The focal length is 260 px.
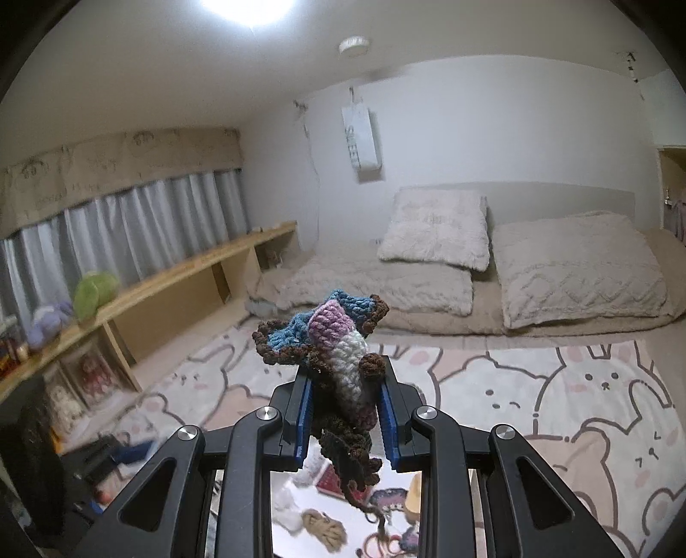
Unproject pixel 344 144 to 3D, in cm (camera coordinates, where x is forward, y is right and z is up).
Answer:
(106.4, -0.5, 68.6)

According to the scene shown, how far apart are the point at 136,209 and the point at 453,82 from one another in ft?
4.66

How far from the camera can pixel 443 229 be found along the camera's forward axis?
0.83m

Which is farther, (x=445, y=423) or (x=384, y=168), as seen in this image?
(x=384, y=168)

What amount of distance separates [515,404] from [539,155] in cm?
94.6

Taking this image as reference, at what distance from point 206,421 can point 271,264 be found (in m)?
1.04

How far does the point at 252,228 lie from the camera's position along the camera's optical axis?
148.5 cm

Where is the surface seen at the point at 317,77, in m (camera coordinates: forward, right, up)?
(0.847, -0.121, 0.936)

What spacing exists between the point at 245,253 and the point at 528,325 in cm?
111.2

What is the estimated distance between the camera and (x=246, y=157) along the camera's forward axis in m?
1.29

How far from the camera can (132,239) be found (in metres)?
0.83

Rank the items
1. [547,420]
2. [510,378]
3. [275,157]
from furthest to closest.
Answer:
[275,157]
[510,378]
[547,420]

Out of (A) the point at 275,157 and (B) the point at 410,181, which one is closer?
(B) the point at 410,181

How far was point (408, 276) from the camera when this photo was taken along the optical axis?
0.85 metres

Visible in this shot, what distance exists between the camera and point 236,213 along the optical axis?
1.34 meters

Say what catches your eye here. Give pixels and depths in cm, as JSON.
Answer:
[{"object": "crochet toy", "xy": [338, 356], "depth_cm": 10.2}]

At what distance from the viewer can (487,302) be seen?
0.72m

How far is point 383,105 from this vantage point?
913mm
